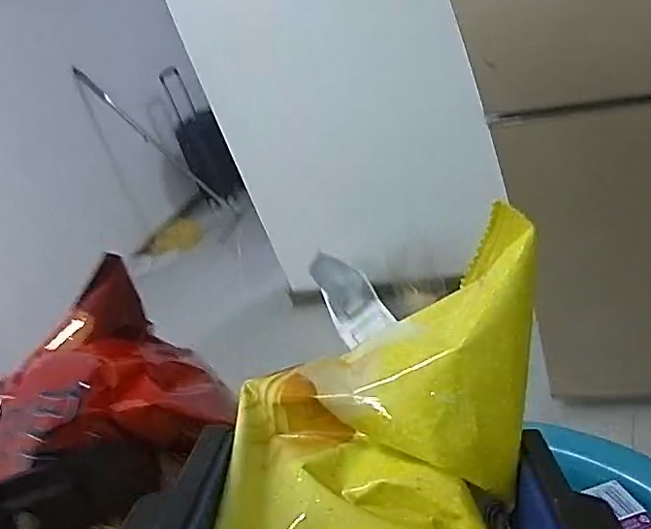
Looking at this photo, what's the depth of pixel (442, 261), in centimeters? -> 184.4 cm, roughly.
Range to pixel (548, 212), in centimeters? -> Roughly 103.4 cm.
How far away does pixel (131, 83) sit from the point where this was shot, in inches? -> The depth is 121.7 in.
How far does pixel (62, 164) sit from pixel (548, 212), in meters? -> My estimate is 2.443 m.
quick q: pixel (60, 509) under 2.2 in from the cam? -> nope
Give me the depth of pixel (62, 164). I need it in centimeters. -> About 272.9 cm.
